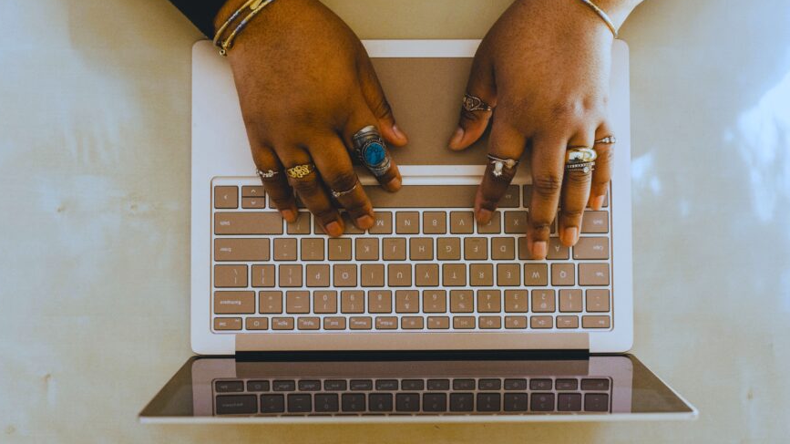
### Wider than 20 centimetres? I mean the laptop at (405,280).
Yes

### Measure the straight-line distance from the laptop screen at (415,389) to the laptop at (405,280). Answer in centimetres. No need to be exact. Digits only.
7

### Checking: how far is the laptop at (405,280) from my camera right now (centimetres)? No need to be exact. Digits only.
49

